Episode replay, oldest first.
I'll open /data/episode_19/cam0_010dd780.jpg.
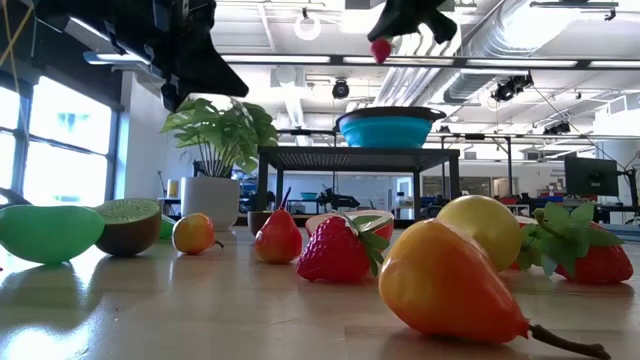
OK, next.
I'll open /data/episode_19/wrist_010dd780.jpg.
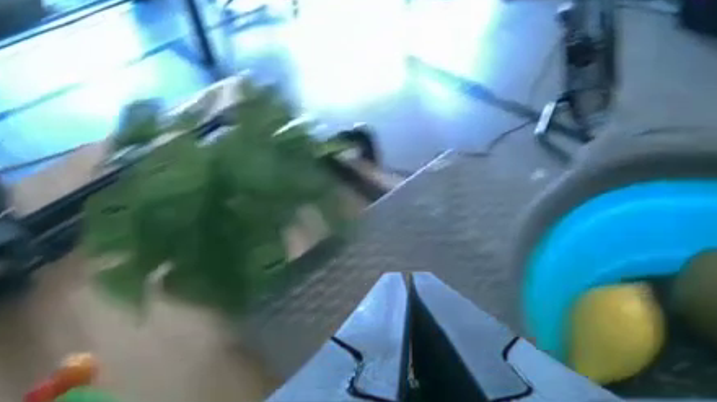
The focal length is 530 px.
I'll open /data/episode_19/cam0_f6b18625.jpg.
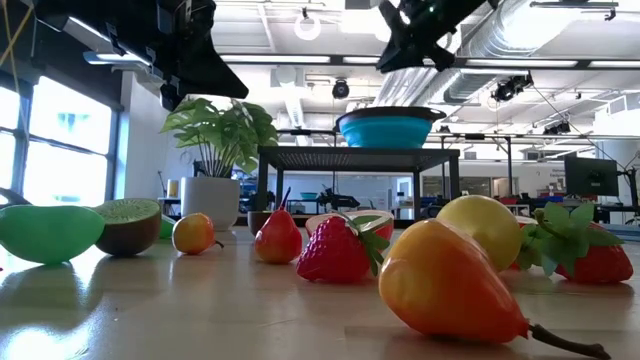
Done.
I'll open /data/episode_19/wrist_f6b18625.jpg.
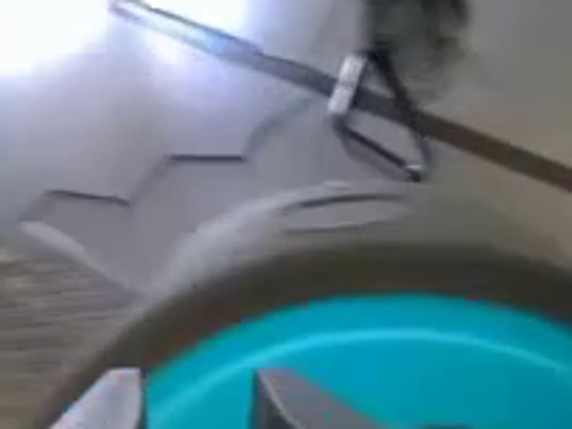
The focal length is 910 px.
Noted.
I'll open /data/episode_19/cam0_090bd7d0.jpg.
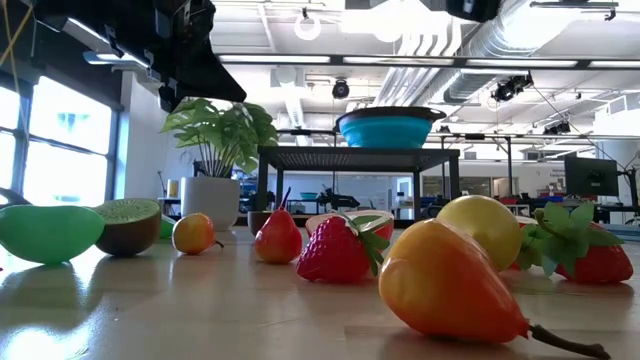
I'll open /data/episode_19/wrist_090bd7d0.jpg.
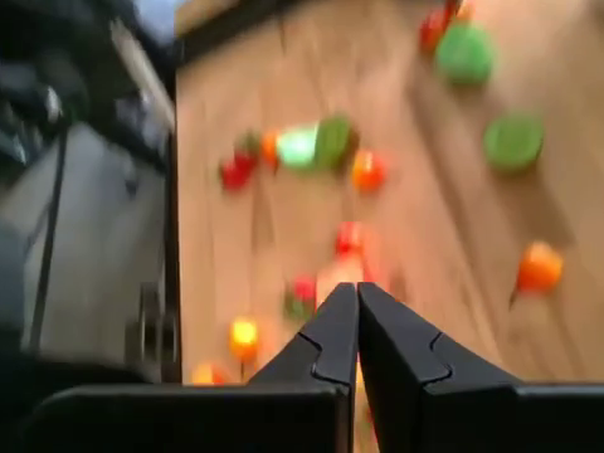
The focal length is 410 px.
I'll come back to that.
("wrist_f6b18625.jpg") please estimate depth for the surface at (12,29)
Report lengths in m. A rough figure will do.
2.3 meters

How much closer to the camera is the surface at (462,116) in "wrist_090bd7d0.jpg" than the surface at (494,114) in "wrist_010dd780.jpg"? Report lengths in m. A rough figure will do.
1.7 meters

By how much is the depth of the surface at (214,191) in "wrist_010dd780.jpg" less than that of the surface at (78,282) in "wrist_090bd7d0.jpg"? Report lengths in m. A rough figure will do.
1.6 meters

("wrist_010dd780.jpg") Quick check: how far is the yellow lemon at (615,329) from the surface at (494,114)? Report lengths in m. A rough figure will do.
2.0 meters

